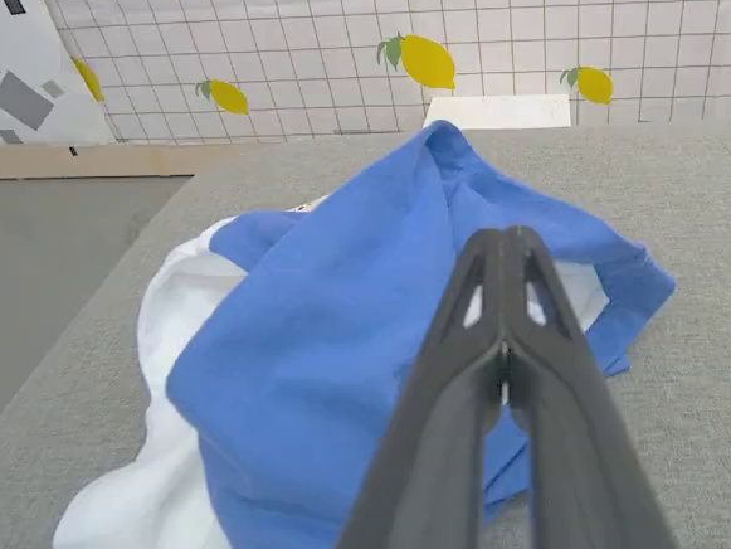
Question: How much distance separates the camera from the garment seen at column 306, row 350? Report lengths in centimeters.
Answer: 20.6

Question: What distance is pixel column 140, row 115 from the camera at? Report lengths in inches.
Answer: 44.2

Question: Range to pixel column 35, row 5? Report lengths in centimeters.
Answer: 101.1

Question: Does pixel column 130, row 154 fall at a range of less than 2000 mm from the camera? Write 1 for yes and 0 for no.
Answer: 1

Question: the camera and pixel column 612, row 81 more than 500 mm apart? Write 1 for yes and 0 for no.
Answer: 1

